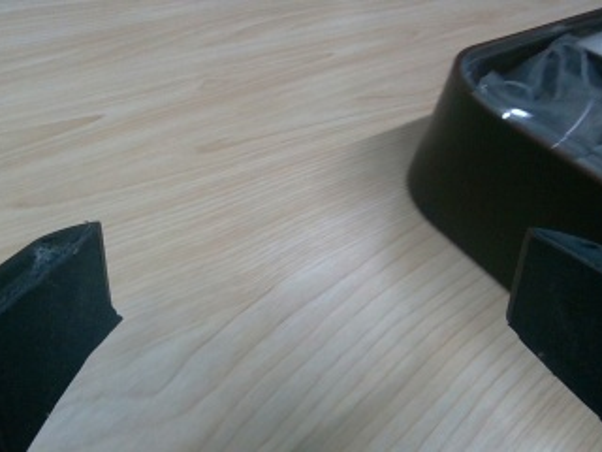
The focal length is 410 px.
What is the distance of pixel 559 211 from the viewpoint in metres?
0.152

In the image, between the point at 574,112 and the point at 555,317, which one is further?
the point at 574,112

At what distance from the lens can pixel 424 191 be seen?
0.679 feet

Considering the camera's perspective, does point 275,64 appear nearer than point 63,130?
No

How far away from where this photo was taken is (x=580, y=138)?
0.173m

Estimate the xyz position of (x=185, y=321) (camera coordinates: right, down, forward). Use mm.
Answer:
(-44, 36, 152)

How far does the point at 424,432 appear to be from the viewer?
140 mm

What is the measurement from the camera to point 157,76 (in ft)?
0.862

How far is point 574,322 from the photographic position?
0.247 feet

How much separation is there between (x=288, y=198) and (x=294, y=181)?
1.3cm

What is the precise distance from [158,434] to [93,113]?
18.1 centimetres

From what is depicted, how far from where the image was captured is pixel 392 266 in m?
0.185

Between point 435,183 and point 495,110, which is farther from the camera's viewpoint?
point 435,183

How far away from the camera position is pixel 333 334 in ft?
0.519

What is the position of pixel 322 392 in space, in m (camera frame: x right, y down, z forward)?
(0.007, 0.058, 0.143)

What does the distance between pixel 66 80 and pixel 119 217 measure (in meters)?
0.128

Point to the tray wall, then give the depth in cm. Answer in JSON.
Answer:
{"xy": [475, 198], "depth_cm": 17.9}

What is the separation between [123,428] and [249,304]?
0.061 metres
